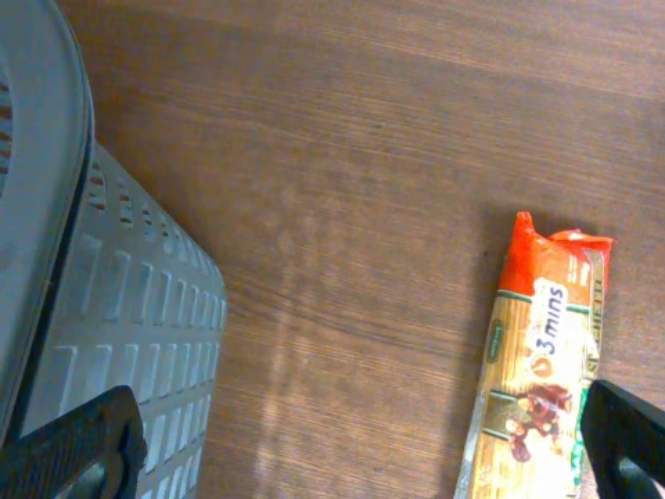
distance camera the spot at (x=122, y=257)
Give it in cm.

~18.7 centimetres.

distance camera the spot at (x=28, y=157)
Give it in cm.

~12.7 centimetres.

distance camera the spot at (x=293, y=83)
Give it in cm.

~43.7 centimetres.

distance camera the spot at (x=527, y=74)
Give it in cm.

~41.3 centimetres.

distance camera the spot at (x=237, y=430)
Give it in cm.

~36.9 centimetres.

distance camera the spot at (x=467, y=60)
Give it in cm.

~42.3 centimetres.

